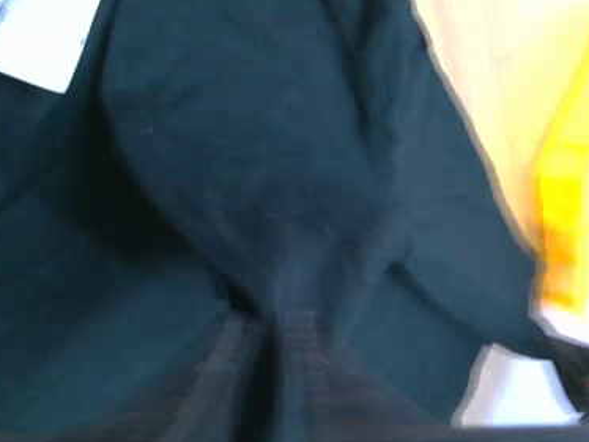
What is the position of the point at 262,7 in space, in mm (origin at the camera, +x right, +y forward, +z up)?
(-13, 244, 83)

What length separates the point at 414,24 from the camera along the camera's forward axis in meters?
0.312

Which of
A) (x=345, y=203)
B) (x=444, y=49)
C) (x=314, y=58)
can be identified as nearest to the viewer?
(x=314, y=58)

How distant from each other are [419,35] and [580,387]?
0.447m

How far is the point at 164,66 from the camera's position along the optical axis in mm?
215

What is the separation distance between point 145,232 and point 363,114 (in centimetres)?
13.8

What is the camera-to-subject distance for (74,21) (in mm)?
176

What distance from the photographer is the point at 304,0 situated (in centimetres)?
26.3

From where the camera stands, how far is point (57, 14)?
6.71 inches

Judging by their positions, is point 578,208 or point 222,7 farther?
point 578,208

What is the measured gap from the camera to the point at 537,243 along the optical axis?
737mm

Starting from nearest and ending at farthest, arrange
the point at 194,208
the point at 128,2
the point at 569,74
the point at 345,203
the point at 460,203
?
the point at 128,2
the point at 194,208
the point at 345,203
the point at 460,203
the point at 569,74

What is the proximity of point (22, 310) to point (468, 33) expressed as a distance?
32.8cm

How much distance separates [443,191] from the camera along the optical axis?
0.438 m

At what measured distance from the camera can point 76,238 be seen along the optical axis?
0.204m

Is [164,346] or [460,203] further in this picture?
[460,203]

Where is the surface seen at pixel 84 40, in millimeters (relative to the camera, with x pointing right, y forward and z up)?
(-61, 183, 53)

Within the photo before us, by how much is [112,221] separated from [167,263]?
31 mm

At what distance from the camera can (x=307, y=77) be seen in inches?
10.85

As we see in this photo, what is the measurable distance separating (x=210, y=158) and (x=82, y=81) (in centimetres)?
5.9

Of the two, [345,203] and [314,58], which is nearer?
[314,58]

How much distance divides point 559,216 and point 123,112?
59.4cm

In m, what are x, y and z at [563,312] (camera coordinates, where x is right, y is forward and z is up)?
(0.389, 0.881, -0.132)
